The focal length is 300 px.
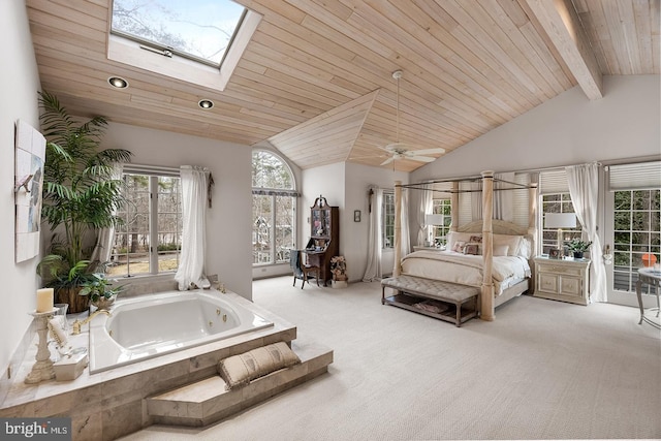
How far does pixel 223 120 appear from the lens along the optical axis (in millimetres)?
3887

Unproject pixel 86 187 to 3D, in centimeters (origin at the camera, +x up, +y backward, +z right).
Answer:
(36, -326, -268)

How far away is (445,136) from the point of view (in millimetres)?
6031

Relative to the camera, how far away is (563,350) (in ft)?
10.4

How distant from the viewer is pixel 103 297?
3.21 meters

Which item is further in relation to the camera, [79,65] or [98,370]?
[79,65]

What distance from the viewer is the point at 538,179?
5566 millimetres

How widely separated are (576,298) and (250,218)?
544 centimetres

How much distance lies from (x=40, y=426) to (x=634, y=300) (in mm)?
7076

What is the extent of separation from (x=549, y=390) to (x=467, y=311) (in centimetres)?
188

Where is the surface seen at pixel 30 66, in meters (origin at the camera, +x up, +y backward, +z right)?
(1.22, -2.35, -2.37)

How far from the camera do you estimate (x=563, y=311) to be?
4.48 meters

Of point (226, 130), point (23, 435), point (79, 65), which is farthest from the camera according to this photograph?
point (226, 130)

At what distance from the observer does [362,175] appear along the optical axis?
6527 mm

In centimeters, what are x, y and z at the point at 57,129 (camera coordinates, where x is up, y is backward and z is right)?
(99, -323, -297)

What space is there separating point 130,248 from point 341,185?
3.87 meters

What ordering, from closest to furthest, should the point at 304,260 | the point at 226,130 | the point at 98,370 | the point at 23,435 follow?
the point at 23,435, the point at 98,370, the point at 226,130, the point at 304,260

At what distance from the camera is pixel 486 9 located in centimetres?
298

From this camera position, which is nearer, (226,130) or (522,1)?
(522,1)

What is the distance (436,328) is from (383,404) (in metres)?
1.79

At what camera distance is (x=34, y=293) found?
261cm

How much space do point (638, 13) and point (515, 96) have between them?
5.94 feet

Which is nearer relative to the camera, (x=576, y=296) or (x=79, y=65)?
(x=79, y=65)
